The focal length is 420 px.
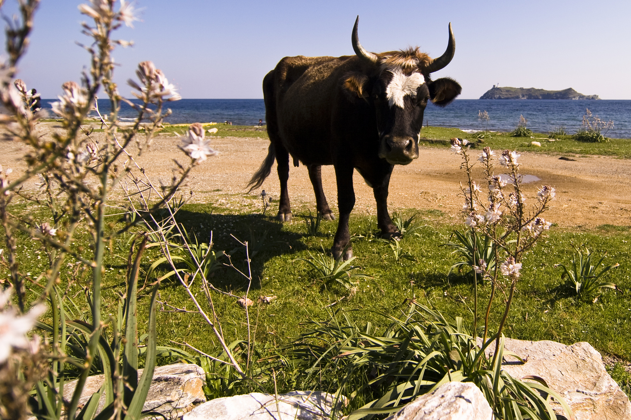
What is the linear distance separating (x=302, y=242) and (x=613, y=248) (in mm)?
4316

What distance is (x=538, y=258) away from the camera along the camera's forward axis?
543cm

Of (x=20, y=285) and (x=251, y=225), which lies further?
(x=251, y=225)

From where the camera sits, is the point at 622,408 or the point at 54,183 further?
the point at 54,183

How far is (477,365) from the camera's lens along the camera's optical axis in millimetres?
2490

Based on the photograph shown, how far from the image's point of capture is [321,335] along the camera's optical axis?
331 cm

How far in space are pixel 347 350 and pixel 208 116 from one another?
228 ft

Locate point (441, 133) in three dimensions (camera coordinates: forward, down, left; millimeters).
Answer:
(24781, -4576, -7518)

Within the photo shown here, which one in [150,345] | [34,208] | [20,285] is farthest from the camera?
[34,208]

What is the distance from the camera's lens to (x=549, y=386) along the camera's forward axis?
105 inches

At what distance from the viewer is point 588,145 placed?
61.0 ft

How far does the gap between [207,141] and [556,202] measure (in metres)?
9.06

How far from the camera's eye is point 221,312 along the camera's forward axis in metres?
4.07

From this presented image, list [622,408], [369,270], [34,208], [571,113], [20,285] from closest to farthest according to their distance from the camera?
1. [20,285]
2. [622,408]
3. [369,270]
4. [34,208]
5. [571,113]

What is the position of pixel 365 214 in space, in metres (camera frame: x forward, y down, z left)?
(7.66, 0.09, -0.91)

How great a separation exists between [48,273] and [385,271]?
430 cm

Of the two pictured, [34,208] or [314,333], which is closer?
[314,333]

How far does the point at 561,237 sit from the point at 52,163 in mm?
6897

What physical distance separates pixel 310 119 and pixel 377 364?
4.24 metres

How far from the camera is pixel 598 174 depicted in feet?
39.2

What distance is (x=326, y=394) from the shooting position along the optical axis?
240 cm

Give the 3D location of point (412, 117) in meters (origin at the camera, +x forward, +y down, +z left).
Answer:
(4.52, -1.01, -1.06)

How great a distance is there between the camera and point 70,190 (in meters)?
1.10
